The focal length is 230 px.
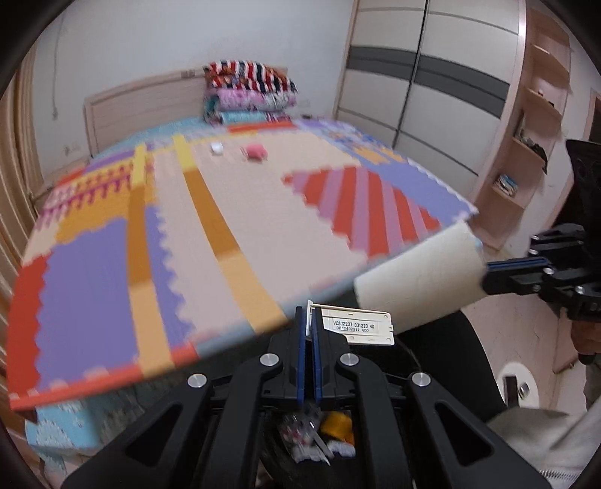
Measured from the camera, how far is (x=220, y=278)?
0.608 feet

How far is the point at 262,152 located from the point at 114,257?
0.272 meters

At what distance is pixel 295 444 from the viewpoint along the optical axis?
0.291 metres

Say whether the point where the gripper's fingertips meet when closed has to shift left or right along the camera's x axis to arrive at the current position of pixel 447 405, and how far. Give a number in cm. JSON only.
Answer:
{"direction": "right", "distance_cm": 4.4}

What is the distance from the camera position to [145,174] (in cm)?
28.8

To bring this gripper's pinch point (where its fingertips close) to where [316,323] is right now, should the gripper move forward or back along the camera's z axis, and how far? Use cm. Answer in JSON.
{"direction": "back", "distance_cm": 2.5}

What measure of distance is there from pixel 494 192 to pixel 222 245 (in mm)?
2033

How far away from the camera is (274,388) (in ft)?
0.227

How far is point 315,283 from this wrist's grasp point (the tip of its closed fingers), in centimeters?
6.7

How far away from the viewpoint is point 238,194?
27.4 cm

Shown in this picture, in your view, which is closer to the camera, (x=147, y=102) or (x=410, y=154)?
(x=147, y=102)

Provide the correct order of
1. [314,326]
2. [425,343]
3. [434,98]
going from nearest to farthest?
[314,326], [425,343], [434,98]

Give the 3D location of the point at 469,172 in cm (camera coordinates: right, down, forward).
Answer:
(121.1, -62.9, 132.4)

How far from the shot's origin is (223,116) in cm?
132.1

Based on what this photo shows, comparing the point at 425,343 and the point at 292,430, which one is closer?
the point at 292,430

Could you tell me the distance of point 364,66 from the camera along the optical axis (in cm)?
164.1

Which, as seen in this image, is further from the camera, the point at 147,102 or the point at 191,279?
the point at 147,102

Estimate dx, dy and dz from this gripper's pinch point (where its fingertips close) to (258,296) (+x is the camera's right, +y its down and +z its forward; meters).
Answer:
(-0.038, -0.004, 0.048)

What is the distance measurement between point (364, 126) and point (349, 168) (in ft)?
6.630

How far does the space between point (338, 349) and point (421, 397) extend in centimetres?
4.0

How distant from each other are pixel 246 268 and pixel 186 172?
218mm

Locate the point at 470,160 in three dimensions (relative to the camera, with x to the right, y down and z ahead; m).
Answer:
(1.203, -0.710, 1.278)

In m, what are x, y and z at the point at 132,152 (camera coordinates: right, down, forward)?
(-0.368, -0.220, 0.343)

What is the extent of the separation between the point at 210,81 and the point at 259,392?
1.806m

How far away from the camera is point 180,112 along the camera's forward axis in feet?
4.654

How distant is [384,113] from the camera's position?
68.13 inches

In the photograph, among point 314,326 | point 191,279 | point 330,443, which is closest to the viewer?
point 314,326
